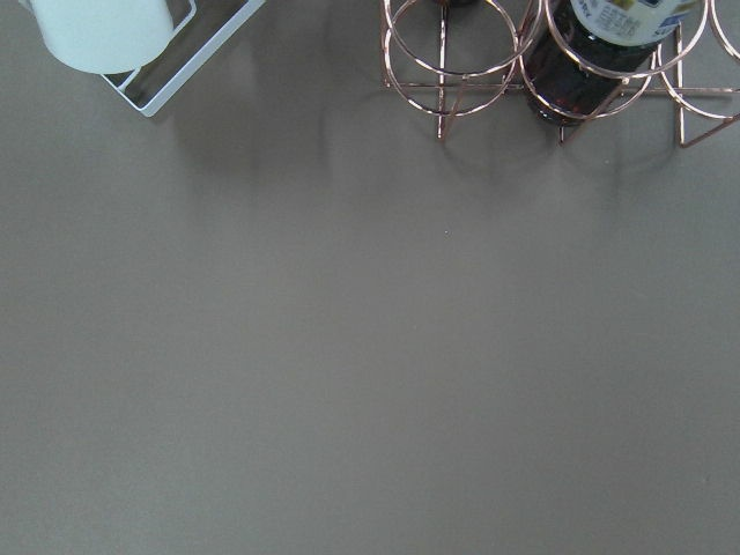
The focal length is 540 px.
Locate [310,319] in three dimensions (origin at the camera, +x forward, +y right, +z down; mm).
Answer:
(406, -45, 30)

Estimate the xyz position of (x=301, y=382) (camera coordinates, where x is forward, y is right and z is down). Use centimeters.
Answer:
(40.4, -5.2, 7.6)

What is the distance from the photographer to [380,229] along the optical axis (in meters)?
0.409

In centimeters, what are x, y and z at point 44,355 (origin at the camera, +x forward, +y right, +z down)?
(41.1, -24.9, 5.7)

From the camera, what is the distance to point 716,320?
39.7 centimetres

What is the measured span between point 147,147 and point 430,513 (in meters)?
0.352

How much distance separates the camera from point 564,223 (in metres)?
0.405

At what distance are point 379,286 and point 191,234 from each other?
15.0cm

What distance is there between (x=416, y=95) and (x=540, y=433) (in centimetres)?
27.1

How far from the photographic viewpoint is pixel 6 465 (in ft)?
1.332

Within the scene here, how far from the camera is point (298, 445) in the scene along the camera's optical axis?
0.401 m

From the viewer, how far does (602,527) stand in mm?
390

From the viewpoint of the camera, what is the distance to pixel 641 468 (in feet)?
1.286

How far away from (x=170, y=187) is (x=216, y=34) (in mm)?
124

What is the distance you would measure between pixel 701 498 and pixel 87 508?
1.488 feet

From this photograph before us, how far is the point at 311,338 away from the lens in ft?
1.330

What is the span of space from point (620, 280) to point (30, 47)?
494 mm

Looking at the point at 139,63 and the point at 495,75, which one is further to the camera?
the point at 495,75

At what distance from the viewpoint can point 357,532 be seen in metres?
0.395

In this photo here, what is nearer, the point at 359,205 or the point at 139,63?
the point at 139,63

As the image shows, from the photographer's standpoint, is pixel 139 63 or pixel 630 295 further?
pixel 630 295
